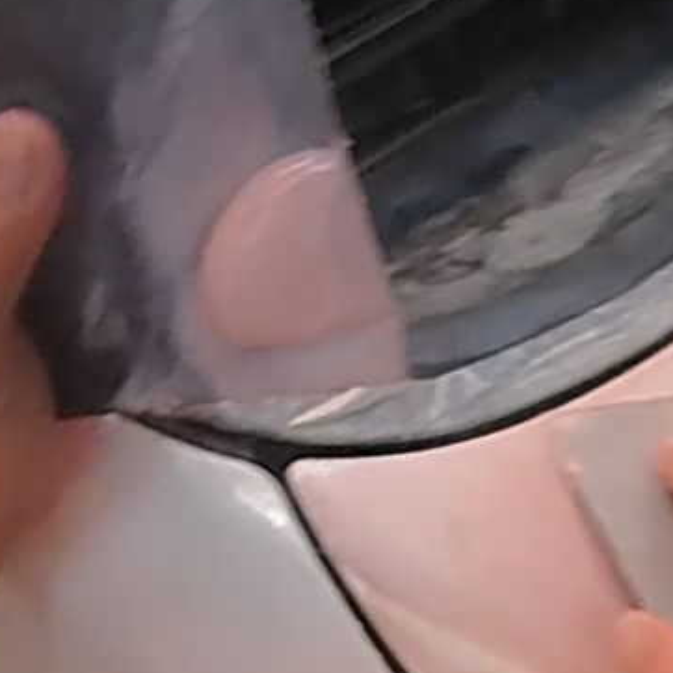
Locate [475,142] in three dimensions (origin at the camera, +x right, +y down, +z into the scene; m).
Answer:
(0.049, -0.069, 0.380)

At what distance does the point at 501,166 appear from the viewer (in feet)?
1.257

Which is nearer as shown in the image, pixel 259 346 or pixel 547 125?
pixel 259 346

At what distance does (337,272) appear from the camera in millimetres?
235

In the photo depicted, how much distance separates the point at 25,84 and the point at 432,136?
186 mm

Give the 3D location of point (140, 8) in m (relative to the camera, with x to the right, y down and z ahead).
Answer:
(-0.038, -0.063, 0.206)

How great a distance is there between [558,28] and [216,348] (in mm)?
197

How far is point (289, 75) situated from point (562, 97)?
19.9 centimetres

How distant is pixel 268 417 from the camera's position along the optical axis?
33.0 centimetres

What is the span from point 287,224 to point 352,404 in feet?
0.374

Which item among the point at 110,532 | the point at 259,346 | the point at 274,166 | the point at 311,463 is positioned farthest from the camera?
the point at 110,532

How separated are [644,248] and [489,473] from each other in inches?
3.60

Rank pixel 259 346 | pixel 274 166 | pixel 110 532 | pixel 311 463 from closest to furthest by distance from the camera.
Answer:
pixel 274 166
pixel 259 346
pixel 311 463
pixel 110 532

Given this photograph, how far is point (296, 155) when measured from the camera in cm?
22.2

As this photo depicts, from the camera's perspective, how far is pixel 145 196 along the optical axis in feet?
0.759

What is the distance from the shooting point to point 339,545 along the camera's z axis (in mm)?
321

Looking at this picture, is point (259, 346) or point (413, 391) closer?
point (259, 346)

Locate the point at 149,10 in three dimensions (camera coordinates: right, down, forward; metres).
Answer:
(-0.036, -0.063, 0.206)

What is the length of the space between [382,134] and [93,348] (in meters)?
0.149

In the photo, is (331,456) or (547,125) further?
(547,125)

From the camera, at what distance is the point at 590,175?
1.241 feet

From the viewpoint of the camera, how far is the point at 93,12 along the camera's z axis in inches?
8.18

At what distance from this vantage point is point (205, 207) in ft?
0.758
